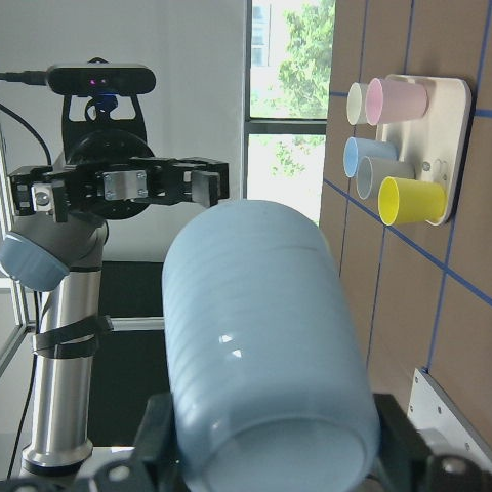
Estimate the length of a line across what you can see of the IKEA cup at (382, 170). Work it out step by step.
Real size ≈ 9.0 cm
Endpoints: (355, 183), (401, 161)
Apparent size = sqrt((401 - 355)^2 + (183 - 161)^2) = 51 px
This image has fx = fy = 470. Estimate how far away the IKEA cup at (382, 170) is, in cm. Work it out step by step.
Depth = focal length * real size / apparent size = 470 * 9.0 / 51 = 82.9 cm
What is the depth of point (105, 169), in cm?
34.2
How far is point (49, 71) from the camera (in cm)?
36.6
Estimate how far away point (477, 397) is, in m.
0.67
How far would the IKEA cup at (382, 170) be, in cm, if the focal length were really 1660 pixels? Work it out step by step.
Depth = focal length * real size / apparent size = 1660 * 9.0 / 51 = 292.9 cm
